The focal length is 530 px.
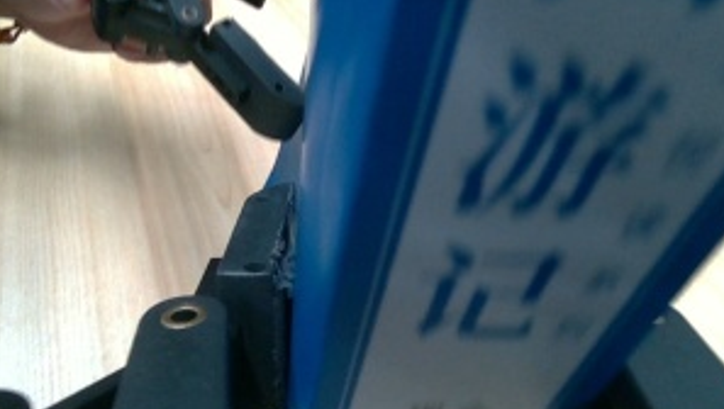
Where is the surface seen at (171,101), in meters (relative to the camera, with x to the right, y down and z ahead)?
(-0.124, -0.068, 0.337)

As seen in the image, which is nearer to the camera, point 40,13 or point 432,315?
point 432,315

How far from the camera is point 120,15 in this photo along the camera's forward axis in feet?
0.517

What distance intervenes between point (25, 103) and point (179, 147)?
99 mm

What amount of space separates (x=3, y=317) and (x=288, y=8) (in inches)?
14.49

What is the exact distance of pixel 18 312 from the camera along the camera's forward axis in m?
0.205

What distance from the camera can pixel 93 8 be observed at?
160 mm

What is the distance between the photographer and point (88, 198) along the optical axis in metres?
0.258

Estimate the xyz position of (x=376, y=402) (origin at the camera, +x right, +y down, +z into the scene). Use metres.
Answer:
(0.002, 0.024, 0.066)

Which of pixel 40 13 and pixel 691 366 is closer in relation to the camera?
pixel 691 366

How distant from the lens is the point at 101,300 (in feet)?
0.712

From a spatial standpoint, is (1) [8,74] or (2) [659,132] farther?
(1) [8,74]

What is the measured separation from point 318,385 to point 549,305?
29 millimetres

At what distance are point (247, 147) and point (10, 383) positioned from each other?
173mm

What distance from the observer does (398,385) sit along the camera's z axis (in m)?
0.064

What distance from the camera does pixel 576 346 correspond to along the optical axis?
6.0 cm

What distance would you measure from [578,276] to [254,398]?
50mm

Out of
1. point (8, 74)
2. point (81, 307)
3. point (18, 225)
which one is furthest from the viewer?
point (8, 74)

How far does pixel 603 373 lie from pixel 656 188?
1.05 inches

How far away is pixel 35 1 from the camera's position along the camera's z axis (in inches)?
8.18

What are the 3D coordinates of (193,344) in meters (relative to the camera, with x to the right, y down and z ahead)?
(-0.021, 0.018, 0.066)

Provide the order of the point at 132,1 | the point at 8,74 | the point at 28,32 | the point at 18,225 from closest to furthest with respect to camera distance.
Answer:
1. the point at 132,1
2. the point at 18,225
3. the point at 8,74
4. the point at 28,32

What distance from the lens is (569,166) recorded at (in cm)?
4.5
